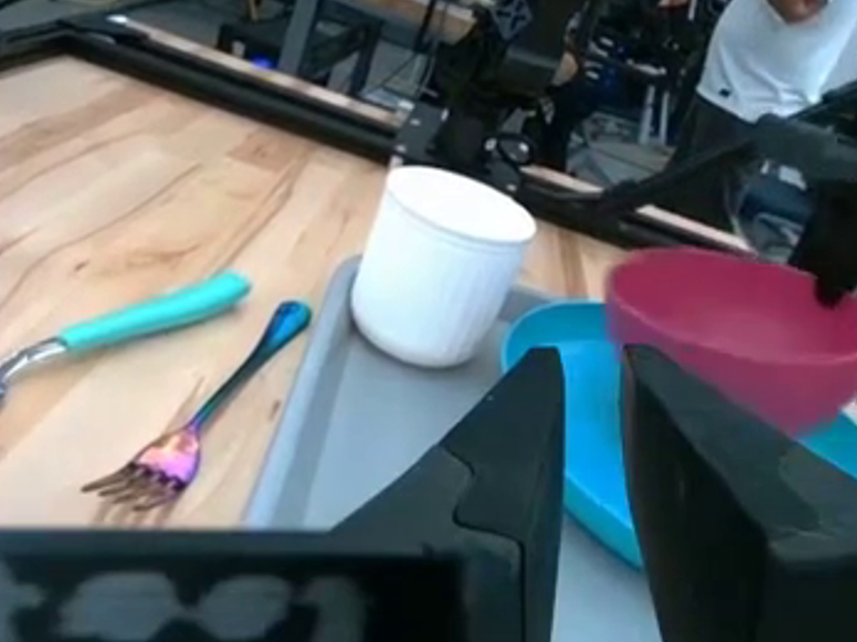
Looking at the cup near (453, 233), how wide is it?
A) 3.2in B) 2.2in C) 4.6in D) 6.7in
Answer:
A) 3.2in
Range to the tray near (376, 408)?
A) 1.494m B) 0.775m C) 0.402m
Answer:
C) 0.402m
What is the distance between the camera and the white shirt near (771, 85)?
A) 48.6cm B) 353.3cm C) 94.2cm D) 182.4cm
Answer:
D) 182.4cm
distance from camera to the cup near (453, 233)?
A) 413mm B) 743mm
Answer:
A) 413mm
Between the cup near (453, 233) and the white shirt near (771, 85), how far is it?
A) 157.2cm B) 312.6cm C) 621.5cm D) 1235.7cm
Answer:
A) 157.2cm
